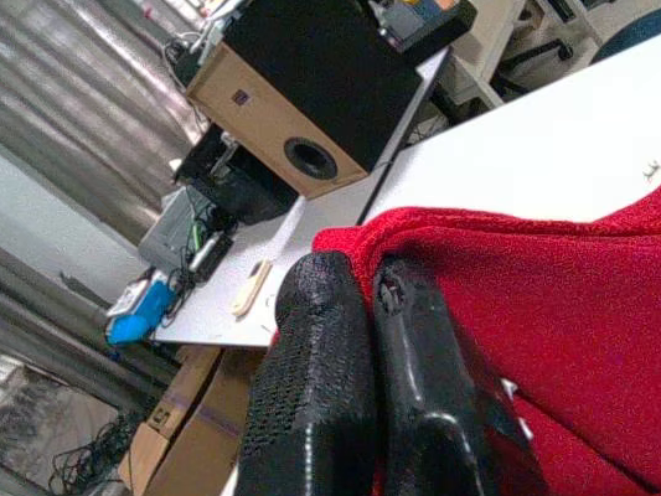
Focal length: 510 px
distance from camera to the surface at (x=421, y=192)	0.719 m.
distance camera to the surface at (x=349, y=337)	0.068 m.
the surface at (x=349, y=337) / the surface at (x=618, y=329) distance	0.064 m.
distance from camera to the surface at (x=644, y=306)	0.100 m.
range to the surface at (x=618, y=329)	0.101 m.
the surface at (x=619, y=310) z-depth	0.100 m.
